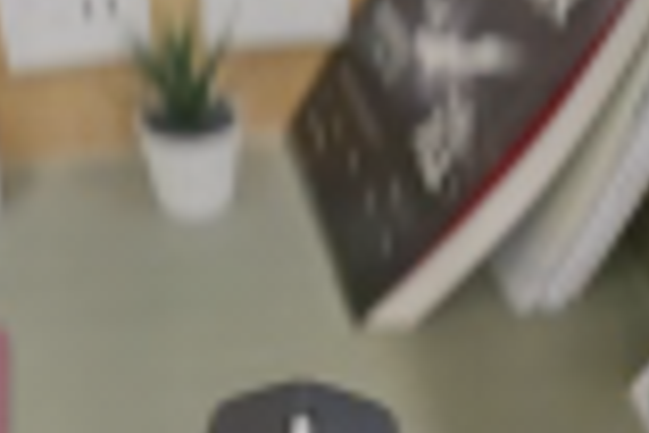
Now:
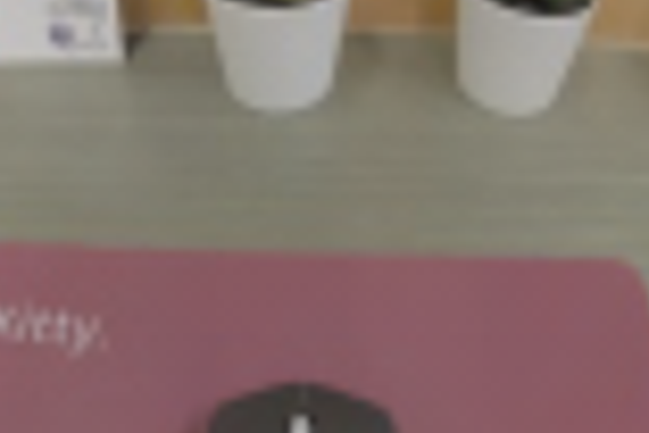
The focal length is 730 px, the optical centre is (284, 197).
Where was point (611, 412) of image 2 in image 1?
out of view
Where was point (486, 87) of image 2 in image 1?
out of view
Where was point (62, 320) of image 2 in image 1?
out of view
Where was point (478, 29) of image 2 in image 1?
out of view
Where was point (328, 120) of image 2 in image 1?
out of view
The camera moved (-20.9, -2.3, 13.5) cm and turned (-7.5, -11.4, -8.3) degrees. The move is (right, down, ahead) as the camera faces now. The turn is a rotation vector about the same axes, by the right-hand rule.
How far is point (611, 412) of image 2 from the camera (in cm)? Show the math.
In image 1: out of view, so can't triangulate
Estimated depth ~ 21.6 cm
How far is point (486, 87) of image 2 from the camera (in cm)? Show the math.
In image 1: out of view, so can't triangulate
Estimated depth ~ 30.4 cm
